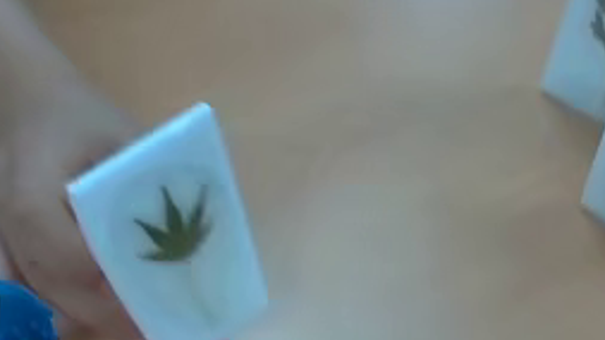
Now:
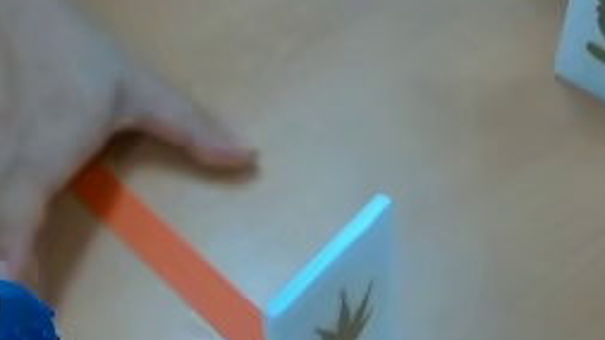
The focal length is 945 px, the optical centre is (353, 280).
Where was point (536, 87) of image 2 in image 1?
[563, 216]
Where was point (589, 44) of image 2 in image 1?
out of view
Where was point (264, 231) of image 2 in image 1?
[290, 325]
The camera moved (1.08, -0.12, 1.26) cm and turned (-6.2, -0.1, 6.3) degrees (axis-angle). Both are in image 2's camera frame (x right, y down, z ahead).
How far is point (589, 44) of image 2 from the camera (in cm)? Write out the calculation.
Same point in image 1: out of view, so can't triangulate
Depth by eye ~ 46.0 cm
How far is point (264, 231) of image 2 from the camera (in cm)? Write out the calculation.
Same point in image 1: (290, 325)
Lens distortion: small
Without the rotation = (290, 325) rotated by (6.2, 0.1, -6.3) degrees = (291, 229)
Disparity in x = 291 - 264 = 27 px
Pixels from centre = 291 - 353 = -62 px
Depth = (focal length * move right - pixels from centre * move ahead) / disparity = (945 * 1.08 - (-62) * 1.26) / 27 = (1020.6 - (-78.12)) / 27 = 1098.72 / 27 = 40.7 cm
